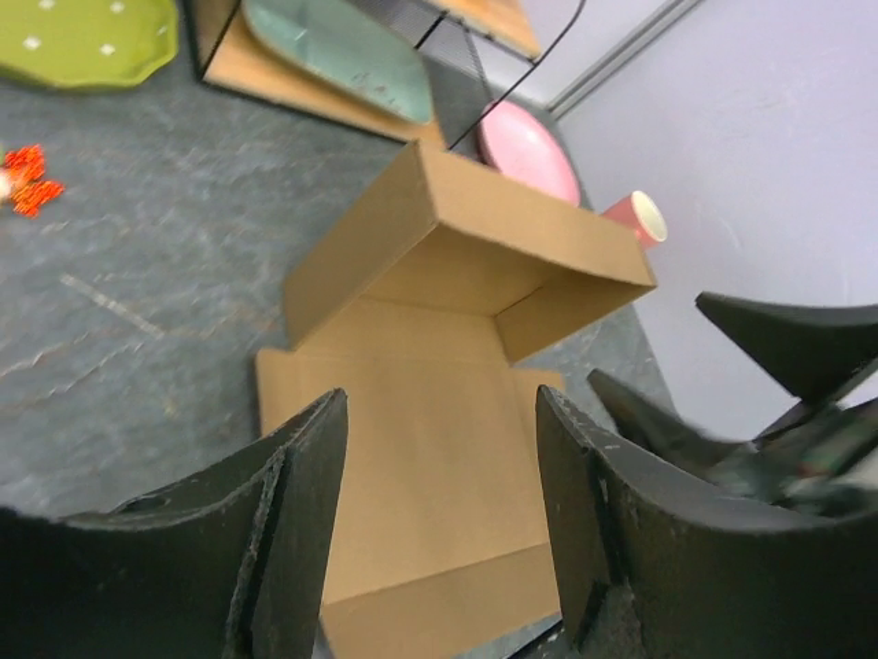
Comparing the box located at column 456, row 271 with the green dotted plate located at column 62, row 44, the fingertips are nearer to the box.
